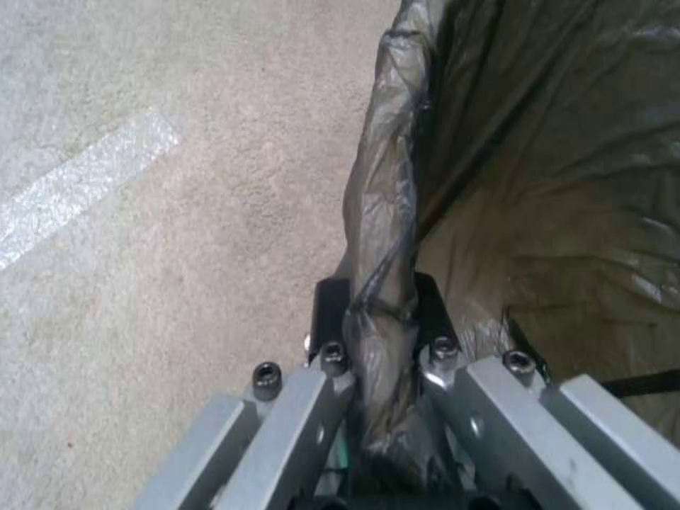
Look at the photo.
How far away from the viewer does the spot at (182, 331) sit (millimeters)? No need to be exact.

329 mm

What's the z-distance of the spot at (323, 414) from the camera (millimeters)? No need to be exact.

88 mm

Give me the range from the camera to the spot at (230, 211). (Unit: millimeters) No need to be exact.

333 mm

Work out how far the spot at (202, 236) is from the camera's viewpoint. (Unit: millimeters) No need to be exact.

333 mm

Is the spot at (262, 146) nearer to the point the photo was taken from than the spot at (610, 431)?

No

Where along the depth axis is the spot at (244, 173), counting from the camera (millimeters)? No need to be exact.

337 mm

Quick check: how far is the spot at (182, 331) from the spot at (244, 173) (millimeters)? No need to be exact.

127 mm

